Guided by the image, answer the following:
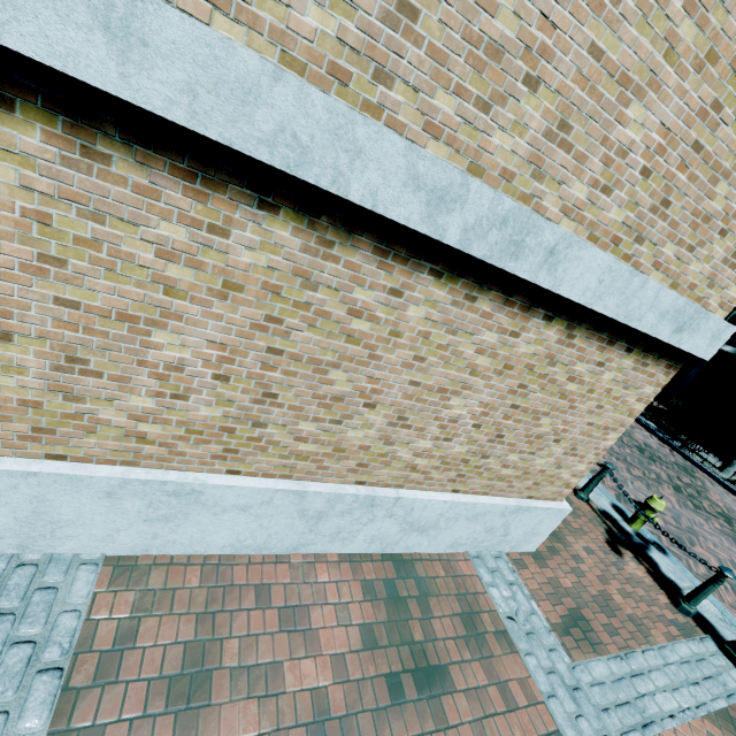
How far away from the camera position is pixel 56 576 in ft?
8.74

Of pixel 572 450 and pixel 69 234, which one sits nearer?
pixel 69 234

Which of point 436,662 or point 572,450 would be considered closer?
point 436,662

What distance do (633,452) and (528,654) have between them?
9453 mm

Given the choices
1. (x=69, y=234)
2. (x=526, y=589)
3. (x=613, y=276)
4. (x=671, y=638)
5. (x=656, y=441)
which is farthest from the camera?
(x=656, y=441)

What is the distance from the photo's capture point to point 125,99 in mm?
1581

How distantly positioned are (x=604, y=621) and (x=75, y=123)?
6.56 metres

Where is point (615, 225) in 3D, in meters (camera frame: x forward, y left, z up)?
(2.73, -1.84, 1.06)

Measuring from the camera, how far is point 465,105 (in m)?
2.04

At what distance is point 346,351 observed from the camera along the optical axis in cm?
267

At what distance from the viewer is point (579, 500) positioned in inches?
267

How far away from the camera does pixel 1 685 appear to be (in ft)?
6.97

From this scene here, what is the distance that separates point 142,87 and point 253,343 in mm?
1364

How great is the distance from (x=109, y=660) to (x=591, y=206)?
4490 millimetres

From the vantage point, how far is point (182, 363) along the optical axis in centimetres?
238

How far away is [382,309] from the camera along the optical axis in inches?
101

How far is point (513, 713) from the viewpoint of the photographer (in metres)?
3.15

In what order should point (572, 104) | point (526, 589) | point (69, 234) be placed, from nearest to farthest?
1. point (69, 234)
2. point (572, 104)
3. point (526, 589)

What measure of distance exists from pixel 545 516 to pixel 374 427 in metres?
2.95

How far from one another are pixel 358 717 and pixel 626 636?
3668mm

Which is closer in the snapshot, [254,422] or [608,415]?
[254,422]

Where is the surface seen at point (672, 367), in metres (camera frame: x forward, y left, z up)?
(3.86, -3.19, 0.01)

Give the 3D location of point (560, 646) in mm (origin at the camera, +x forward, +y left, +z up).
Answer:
(3889, -2035, -2947)
